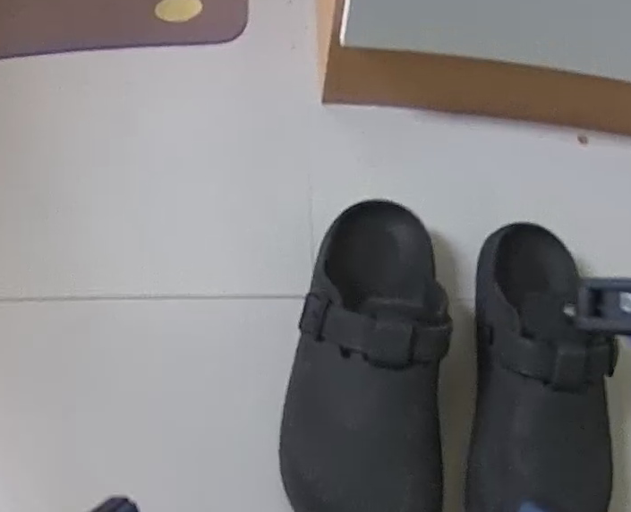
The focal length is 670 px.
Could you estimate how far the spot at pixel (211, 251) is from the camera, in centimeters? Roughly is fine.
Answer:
~57 centimeters
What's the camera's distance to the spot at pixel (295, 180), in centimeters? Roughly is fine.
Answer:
~62 centimeters
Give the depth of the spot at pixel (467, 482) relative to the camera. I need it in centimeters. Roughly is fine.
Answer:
~45 centimeters
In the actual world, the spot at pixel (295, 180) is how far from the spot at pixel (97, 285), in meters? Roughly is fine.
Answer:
~0.21 meters
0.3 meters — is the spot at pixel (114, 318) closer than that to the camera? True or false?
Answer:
false
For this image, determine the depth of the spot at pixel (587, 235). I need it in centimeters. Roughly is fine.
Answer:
~62 centimeters
